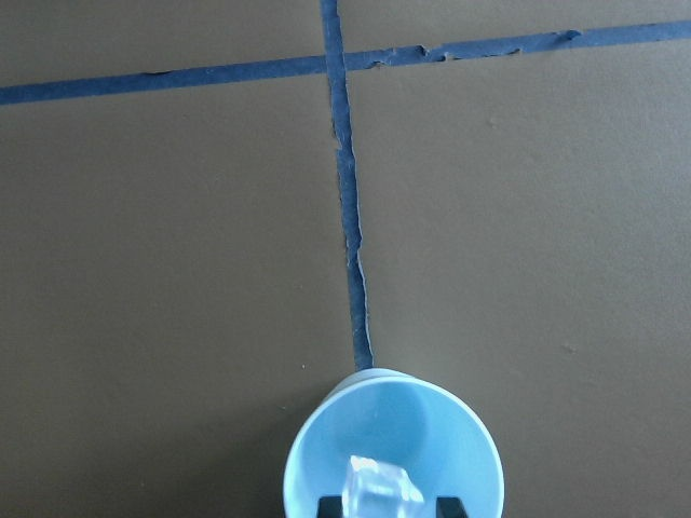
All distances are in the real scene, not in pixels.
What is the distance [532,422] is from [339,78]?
20.7 centimetres

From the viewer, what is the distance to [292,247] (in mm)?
263

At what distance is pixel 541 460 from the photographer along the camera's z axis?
0.842 ft

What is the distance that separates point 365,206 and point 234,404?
12.3 centimetres

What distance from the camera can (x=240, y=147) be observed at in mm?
265

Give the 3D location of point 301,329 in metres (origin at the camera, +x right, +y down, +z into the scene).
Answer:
(-0.024, 0.038, 0.260)

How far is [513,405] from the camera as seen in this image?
25.8 cm

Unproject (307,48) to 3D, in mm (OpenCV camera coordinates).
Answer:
(-21, -112, 268)

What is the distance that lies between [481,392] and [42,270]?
0.238 meters

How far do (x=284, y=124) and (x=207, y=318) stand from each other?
0.110m

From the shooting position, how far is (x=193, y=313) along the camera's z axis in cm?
26.1

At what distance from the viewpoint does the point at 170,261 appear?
0.262 m

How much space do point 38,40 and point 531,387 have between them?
321mm

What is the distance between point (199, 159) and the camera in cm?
26.5

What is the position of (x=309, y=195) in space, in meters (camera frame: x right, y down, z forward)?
(-0.020, -0.033, 0.264)

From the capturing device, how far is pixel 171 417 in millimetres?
258

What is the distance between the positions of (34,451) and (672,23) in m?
0.408

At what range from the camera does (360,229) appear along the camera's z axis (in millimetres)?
263
